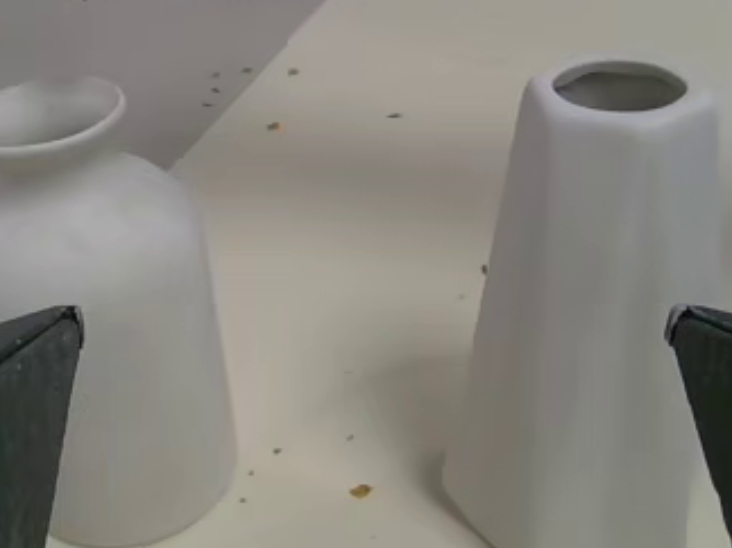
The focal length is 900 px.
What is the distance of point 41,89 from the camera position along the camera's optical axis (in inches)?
9.89

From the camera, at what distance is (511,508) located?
25.6cm

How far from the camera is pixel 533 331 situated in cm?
22.9

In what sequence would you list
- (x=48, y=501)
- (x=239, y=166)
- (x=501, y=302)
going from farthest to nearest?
1. (x=239, y=166)
2. (x=501, y=302)
3. (x=48, y=501)

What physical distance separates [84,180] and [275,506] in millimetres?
129

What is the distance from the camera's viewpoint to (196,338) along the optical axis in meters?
0.270

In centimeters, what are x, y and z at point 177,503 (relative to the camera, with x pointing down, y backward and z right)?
(7.5, -28.6, -6.2)

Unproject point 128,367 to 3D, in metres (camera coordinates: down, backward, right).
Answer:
(0.028, -0.256, -0.070)

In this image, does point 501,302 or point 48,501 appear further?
point 501,302

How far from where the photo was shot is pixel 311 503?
297mm

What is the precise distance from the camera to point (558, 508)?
9.79 inches

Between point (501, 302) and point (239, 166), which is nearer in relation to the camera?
point (501, 302)

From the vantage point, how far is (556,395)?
0.233m

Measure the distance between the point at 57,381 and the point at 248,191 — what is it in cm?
37.3

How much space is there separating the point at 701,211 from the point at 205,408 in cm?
15.7

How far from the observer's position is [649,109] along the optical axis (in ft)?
0.716

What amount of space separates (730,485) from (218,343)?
21.1 cm

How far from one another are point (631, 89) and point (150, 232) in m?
0.131

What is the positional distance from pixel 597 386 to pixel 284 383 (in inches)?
5.75

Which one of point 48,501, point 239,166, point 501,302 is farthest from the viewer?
point 239,166

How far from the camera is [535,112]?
21.1 cm

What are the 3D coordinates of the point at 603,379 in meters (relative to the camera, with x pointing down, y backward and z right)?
(0.027, -0.228, 0.059)
